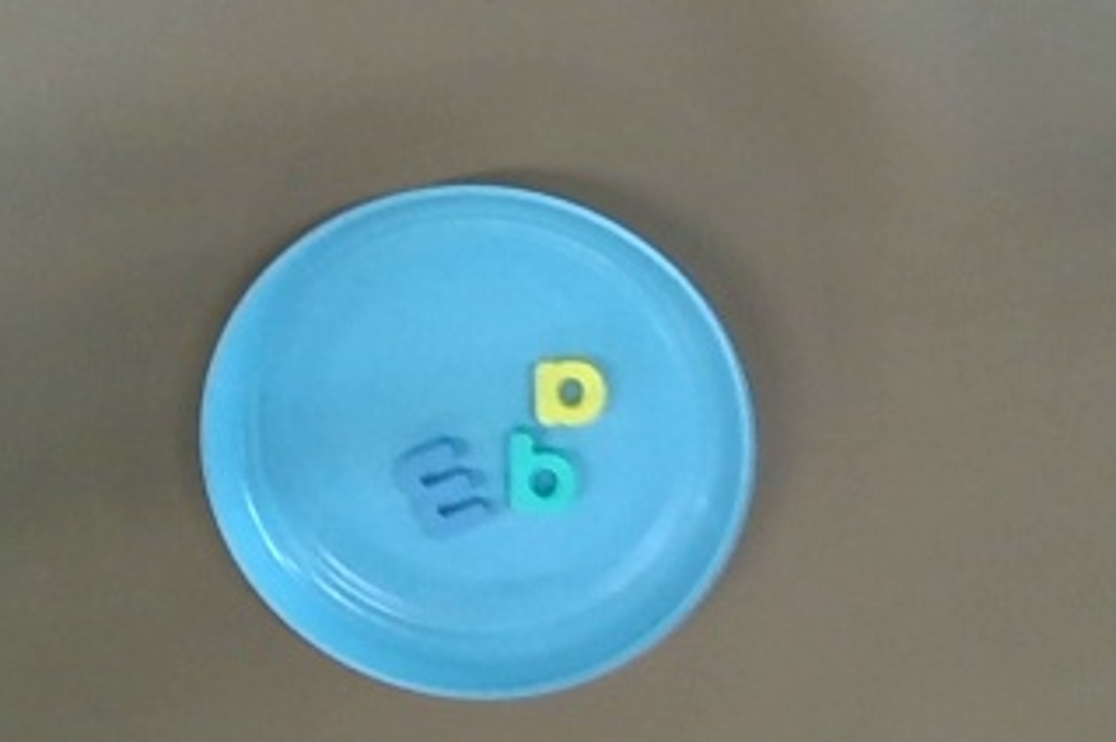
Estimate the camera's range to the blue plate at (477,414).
505 mm

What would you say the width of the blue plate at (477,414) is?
197 mm

